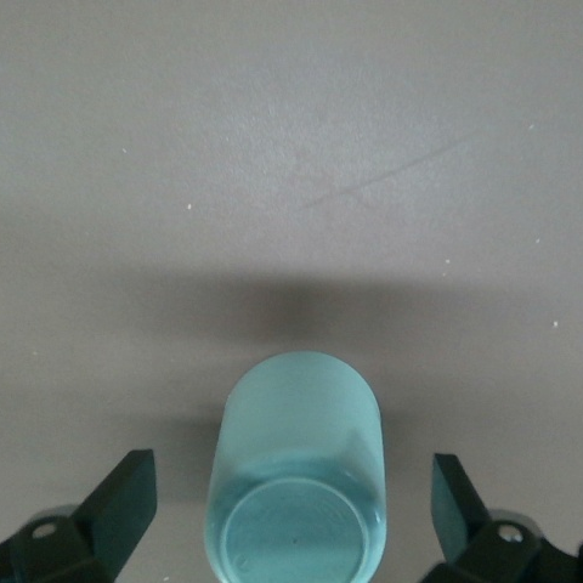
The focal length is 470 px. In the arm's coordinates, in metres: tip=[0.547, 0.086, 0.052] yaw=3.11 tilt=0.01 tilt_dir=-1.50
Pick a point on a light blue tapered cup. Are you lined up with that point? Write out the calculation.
Light blue tapered cup: pixel (298, 491)
Spot straight below the gripper: (298, 464)
Offset right in the picture ≈ 0.002 m
Offset up in the picture ≈ 0.005 m (as if seen from straight overhead; perspective puts the point's pixel below the landing spot)
Picture right, in the arm's axes = (cos(yaw), sin(yaw)) = (cos(3.11), sin(3.11)) = (-1.000, 0.032)
Picture up, in the arm's axes = (-sin(yaw), cos(yaw)) = (-0.032, -1.000)
Move = offset right × picture right + offset up × picture up = 0.002 × (-1.000, 0.032) + 0.005 × (-0.032, -1.000) = (-0.002, -0.005) m
Target = tip + move = (0.547, 0.086) + (-0.002, -0.005) = (0.545, 0.081) m
Distance to move = √((-0.002)² + (-0.005)²) = 0.005 m
Lined up (within 0.02 m)? 0.005 < 0.02, so yes
